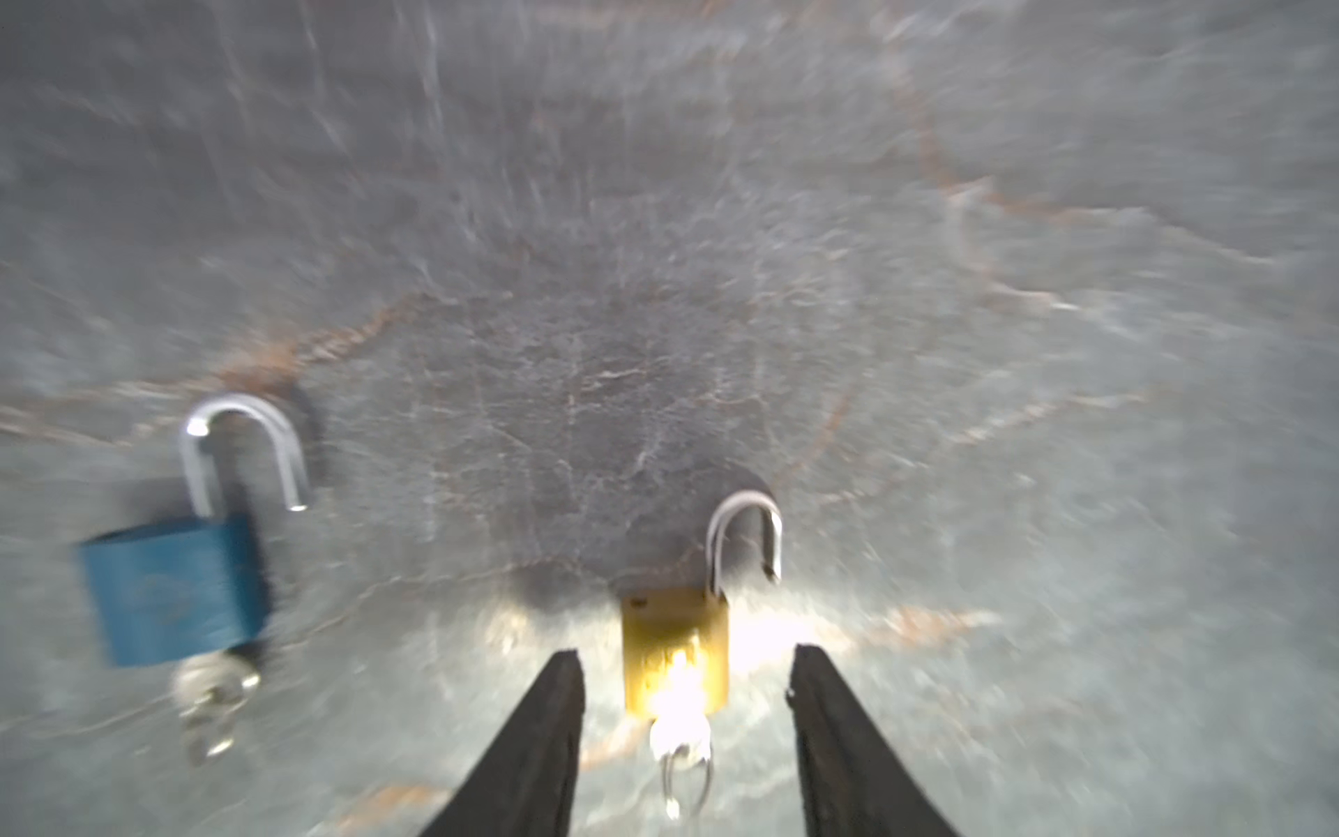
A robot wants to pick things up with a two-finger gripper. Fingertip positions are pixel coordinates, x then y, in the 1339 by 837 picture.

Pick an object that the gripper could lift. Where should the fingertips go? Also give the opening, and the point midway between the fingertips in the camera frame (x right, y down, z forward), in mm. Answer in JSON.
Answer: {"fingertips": [[575, 684], [762, 667]], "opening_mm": 46, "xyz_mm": [-2, 60, 116]}

